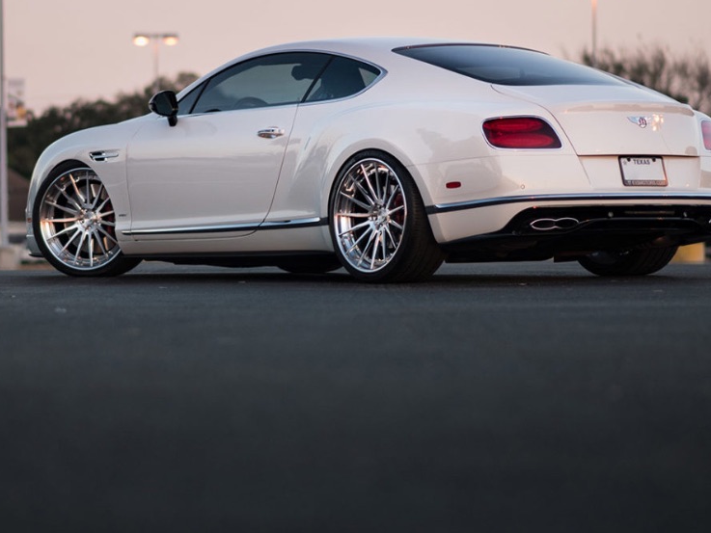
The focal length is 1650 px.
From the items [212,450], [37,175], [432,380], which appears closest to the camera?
[212,450]

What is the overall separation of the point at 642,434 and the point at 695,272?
896cm

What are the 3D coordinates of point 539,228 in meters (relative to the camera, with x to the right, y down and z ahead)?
(1.01, -0.21, 9.18)

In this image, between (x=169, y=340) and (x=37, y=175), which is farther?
(x=37, y=175)

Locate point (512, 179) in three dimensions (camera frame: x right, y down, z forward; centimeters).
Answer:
(86, -48, 910)

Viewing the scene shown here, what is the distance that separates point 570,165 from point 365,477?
19.4 ft

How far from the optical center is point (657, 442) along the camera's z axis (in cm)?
387

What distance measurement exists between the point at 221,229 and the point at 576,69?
8.08ft

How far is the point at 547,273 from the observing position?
39.2ft

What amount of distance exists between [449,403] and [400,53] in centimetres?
592

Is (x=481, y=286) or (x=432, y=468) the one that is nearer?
(x=432, y=468)

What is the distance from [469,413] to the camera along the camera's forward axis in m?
4.28

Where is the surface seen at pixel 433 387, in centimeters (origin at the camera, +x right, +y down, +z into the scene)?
(22, 35, 476)

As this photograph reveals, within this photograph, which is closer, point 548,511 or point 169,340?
point 548,511

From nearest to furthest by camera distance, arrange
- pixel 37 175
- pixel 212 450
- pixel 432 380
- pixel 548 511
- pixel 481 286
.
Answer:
pixel 548 511, pixel 212 450, pixel 432 380, pixel 481 286, pixel 37 175

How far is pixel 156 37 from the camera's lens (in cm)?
6196

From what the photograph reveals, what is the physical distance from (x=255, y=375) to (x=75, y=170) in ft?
23.1

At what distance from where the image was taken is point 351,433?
4.01 m

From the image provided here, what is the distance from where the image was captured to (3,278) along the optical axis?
12738mm

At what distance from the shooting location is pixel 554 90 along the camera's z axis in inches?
372

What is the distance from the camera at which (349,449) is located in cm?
380

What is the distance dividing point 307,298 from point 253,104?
2.59m

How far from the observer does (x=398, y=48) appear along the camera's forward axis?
33.5 feet
